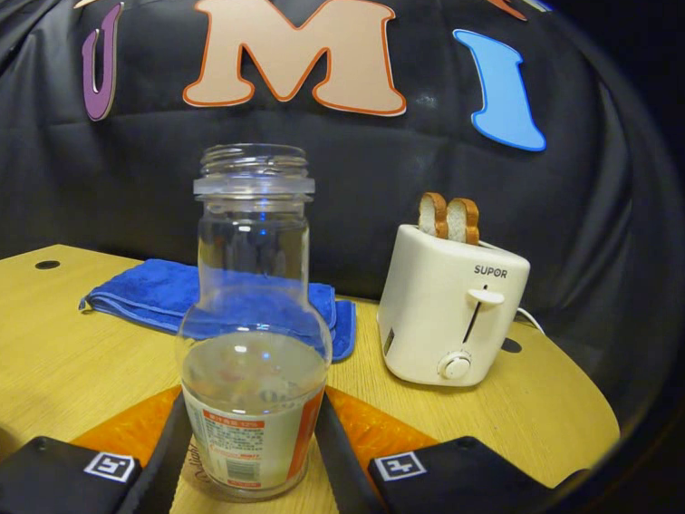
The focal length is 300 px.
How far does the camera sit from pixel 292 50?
0.36m

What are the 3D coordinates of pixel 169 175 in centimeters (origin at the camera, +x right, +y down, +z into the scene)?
(-29.9, -17.3, 43.3)

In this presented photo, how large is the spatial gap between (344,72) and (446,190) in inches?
10.48

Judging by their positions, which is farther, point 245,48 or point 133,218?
point 133,218

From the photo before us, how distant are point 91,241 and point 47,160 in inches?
11.61

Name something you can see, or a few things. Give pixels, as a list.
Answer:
- water bottle [255,329]

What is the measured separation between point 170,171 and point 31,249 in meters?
0.60

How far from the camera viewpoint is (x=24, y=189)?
0.40 meters

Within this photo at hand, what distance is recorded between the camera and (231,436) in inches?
3.05

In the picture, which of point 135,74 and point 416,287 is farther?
point 135,74

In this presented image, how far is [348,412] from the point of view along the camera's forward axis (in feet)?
0.37

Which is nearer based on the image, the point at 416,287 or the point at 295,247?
the point at 295,247

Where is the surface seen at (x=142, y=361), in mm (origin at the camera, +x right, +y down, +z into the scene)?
(-191, 121, 219)

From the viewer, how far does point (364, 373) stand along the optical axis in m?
0.29

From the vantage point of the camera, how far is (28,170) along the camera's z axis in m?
0.39

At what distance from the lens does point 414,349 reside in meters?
0.27

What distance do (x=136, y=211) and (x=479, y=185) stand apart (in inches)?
25.05

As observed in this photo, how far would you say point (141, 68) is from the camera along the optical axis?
347 mm
